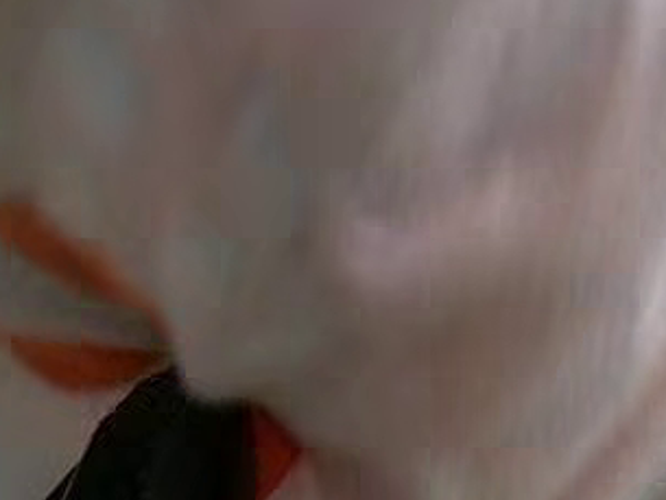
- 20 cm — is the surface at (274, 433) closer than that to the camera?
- Yes.
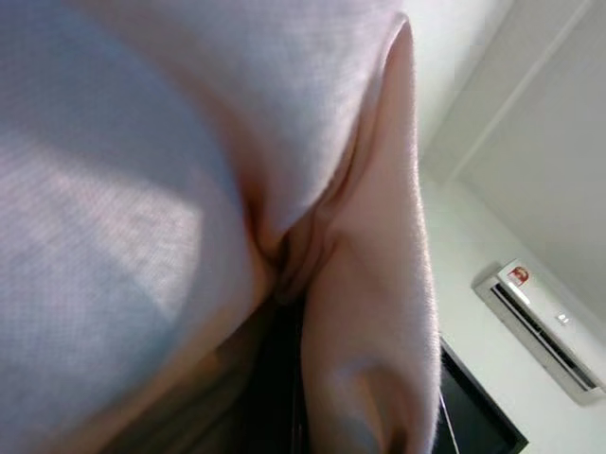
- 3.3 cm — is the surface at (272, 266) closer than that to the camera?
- No.
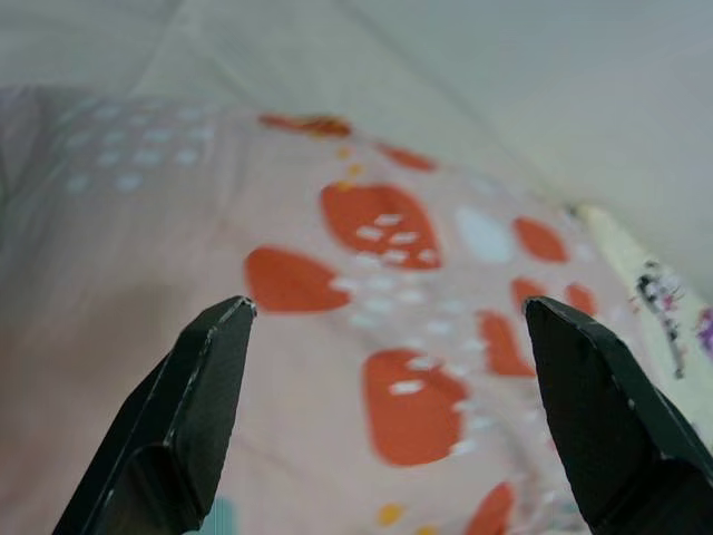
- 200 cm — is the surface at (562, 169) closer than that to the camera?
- Yes.
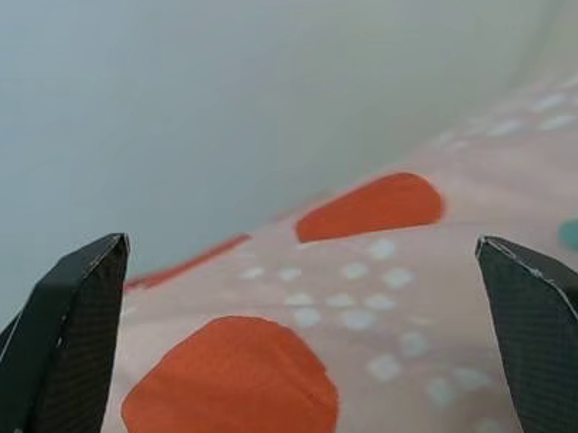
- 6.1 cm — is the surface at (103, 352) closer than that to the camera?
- No.
